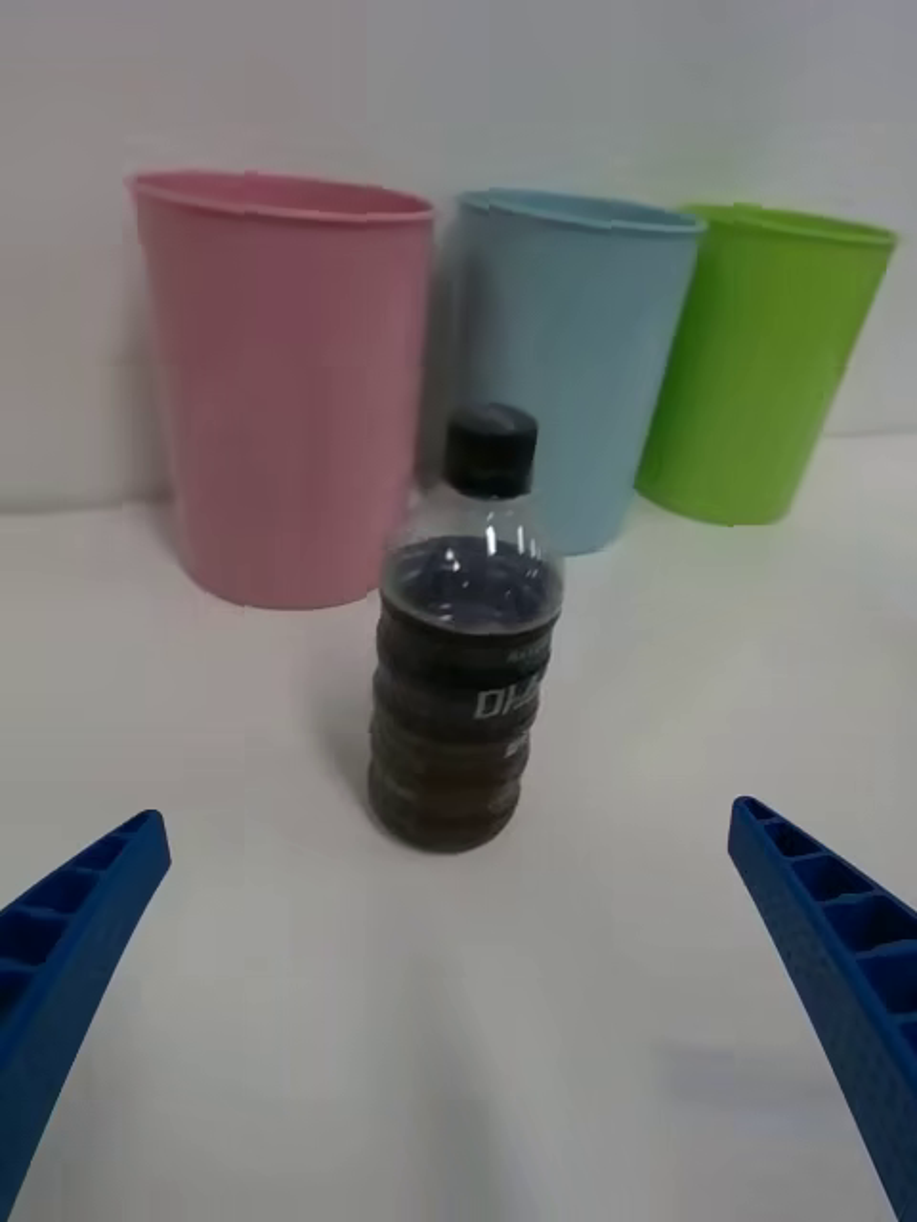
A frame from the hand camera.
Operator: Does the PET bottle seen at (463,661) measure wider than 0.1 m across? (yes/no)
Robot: no
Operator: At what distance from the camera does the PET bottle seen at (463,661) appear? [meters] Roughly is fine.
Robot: 0.26 m
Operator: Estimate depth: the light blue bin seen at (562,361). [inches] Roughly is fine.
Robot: 18 in
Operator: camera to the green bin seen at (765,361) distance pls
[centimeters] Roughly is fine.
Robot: 55 cm
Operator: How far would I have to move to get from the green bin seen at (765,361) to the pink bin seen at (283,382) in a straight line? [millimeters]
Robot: 364 mm
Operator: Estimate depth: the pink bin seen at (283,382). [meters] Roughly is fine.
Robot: 0.38 m
